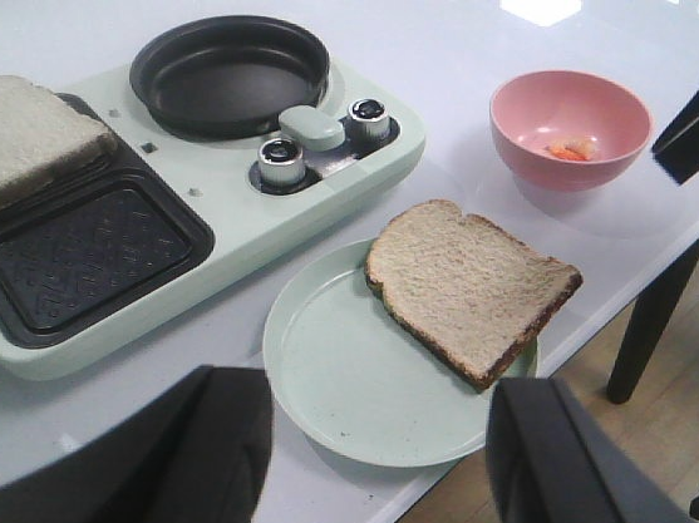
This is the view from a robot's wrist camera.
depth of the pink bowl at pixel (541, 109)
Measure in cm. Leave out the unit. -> 58.0
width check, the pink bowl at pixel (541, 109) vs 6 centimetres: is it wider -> Yes
